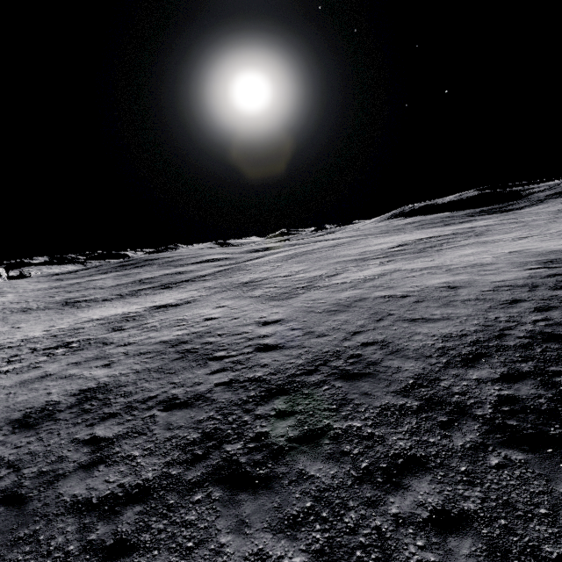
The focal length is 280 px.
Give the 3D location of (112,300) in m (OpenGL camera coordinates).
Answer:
(-24.18, -2.84, -40.41)

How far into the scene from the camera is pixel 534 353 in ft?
24.7

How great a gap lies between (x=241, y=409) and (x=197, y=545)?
345 centimetres

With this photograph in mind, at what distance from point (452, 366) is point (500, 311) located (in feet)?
12.8

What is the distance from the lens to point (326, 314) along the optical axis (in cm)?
1398

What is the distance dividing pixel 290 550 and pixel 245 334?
9872 mm

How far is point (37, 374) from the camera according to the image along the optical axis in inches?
585

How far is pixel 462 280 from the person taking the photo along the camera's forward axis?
46.1 ft

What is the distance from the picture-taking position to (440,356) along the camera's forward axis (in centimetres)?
841

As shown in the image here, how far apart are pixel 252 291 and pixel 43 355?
14956 millimetres

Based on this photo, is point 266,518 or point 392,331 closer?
point 266,518

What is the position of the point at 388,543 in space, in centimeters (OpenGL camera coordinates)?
(169, -414, -442)

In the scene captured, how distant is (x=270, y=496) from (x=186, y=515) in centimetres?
172

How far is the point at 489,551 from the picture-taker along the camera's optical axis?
13.3 ft

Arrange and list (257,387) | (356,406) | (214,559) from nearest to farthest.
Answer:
(214,559) < (356,406) < (257,387)

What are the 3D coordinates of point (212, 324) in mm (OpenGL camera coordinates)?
(-4228, -2666, -17234)

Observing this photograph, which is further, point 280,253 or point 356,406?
point 280,253

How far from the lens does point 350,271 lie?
22812 mm

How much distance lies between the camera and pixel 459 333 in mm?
9289

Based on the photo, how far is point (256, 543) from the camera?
15.9ft

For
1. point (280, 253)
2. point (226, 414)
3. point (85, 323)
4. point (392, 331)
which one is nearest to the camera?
point (226, 414)

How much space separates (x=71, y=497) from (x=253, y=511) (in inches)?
179

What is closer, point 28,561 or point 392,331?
point 28,561
